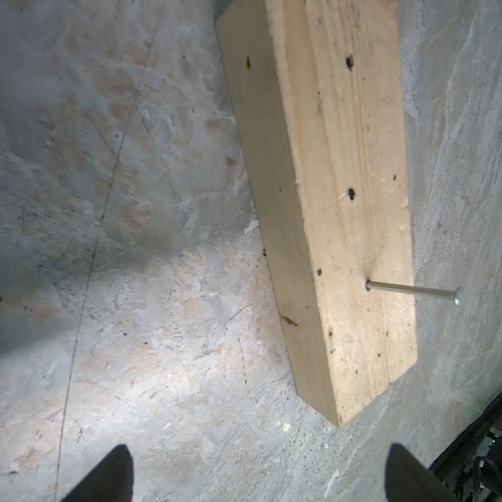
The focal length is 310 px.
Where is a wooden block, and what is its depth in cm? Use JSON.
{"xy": [323, 190], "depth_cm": 14.1}
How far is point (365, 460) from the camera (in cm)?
26.9
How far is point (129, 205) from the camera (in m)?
0.135
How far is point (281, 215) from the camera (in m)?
0.150
